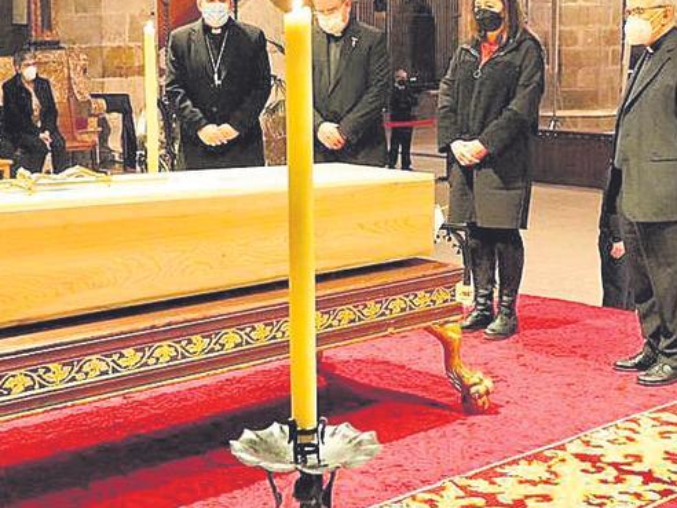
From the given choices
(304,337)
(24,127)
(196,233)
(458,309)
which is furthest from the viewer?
(24,127)

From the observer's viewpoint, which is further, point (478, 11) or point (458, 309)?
point (478, 11)

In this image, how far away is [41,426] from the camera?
4.35 metres

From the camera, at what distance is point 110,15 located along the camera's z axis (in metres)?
11.2

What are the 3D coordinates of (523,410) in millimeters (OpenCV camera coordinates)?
(681, 577, 4522)

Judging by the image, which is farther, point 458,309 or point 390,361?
point 390,361

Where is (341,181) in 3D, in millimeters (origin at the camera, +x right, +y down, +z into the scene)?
(12, -248, 4161)

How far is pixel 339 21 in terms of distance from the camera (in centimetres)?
552

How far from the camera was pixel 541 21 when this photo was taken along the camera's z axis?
14430 mm

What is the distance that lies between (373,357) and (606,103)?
379 inches

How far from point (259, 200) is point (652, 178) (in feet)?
5.65

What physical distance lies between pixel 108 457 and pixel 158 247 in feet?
2.70

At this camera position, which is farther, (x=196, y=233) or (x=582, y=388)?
(x=582, y=388)

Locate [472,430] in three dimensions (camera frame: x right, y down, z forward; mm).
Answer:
(469, 616, 4301)

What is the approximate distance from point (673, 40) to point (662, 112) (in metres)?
0.28

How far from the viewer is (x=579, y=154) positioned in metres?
12.0

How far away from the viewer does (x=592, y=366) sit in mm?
5109

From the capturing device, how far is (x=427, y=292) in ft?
14.1

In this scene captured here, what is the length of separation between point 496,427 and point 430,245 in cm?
69

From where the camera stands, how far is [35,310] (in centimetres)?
340

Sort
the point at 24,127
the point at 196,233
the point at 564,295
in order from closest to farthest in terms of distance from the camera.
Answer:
the point at 196,233 → the point at 564,295 → the point at 24,127

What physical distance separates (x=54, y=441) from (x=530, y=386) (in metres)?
1.85

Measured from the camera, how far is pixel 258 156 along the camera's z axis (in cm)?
585
